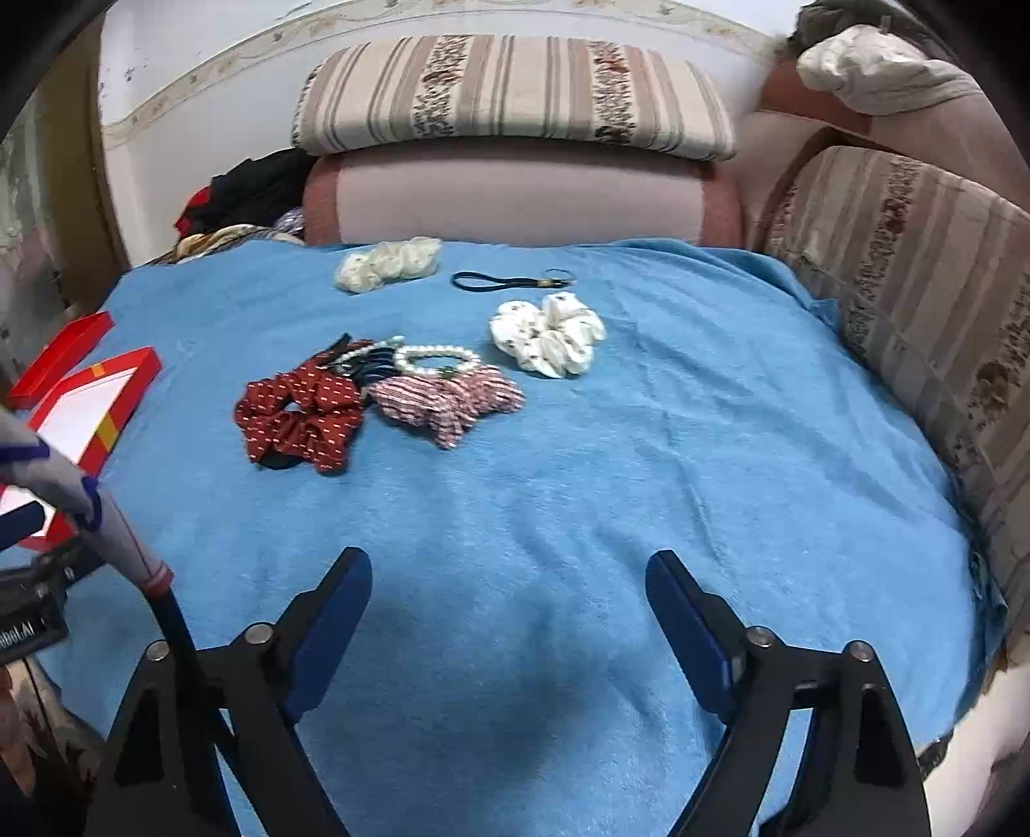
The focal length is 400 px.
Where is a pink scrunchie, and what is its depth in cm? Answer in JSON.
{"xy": [449, 405], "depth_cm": 24.7}
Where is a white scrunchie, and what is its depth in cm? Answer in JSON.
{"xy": [391, 259], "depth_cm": 41.7}
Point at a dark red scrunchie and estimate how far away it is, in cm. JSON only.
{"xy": [316, 431], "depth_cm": 23.4}
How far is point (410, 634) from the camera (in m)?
0.174
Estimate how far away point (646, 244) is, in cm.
55.4
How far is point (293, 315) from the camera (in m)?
0.387
